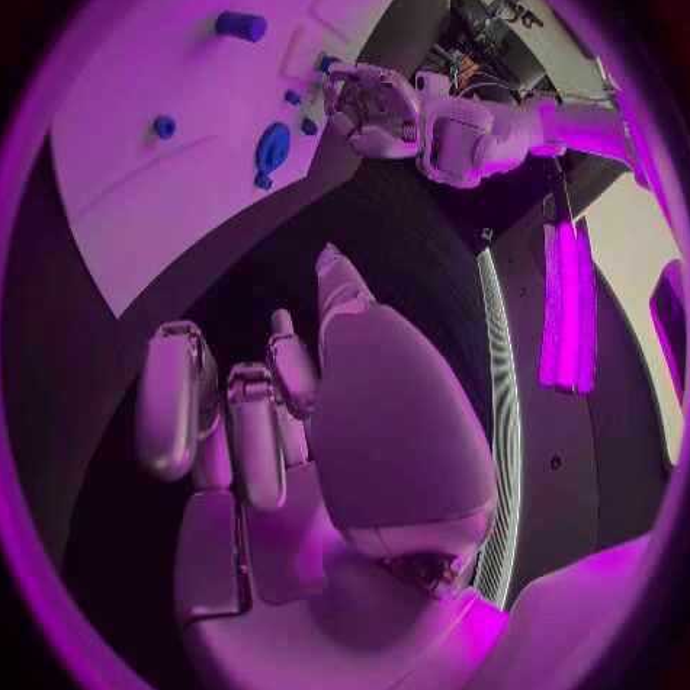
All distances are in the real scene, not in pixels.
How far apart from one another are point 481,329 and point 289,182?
195.2cm

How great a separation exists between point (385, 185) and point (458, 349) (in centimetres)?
130.8

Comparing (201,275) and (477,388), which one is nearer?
(201,275)

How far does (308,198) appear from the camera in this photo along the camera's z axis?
463 millimetres

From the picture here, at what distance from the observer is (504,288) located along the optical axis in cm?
177.1

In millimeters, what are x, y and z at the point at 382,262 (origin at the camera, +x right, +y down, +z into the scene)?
(231, -403, 1145)

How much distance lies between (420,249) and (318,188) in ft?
4.021

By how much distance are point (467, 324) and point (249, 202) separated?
1709 mm

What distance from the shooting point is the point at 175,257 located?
0.168 m

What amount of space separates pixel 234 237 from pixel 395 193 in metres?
1.781

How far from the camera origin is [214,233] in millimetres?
222

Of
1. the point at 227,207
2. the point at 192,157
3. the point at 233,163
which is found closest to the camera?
the point at 192,157

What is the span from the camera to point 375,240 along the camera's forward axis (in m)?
1.183

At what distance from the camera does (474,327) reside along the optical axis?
5.085 ft

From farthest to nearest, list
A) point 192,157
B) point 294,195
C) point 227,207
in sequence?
point 294,195
point 227,207
point 192,157

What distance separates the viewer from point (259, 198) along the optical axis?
264 mm

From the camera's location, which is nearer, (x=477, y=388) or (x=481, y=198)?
(x=477, y=388)

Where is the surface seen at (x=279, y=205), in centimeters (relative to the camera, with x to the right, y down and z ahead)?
(-13.4, -23.1, 35.4)

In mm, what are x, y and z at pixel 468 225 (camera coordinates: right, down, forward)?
(1691, -1299, 2197)

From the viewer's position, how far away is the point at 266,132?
0.574 ft

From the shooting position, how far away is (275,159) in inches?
8.09

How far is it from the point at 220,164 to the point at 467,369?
1558 mm

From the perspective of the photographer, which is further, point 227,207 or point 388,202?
point 388,202
